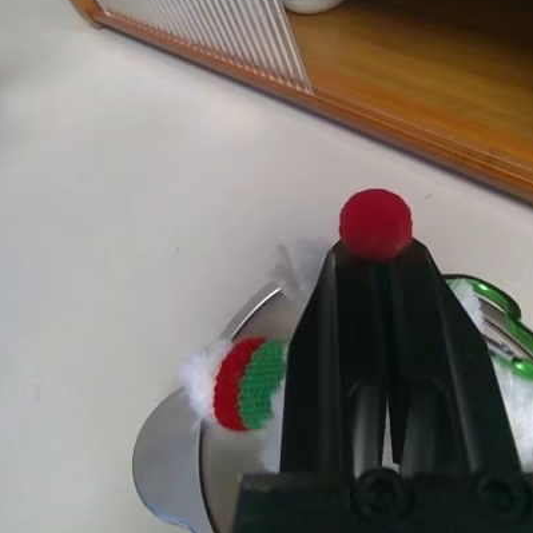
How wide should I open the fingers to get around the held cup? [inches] I can't spot any held cup.
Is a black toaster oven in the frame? No.
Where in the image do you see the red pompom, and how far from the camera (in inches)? (376, 222), 3.7 inches
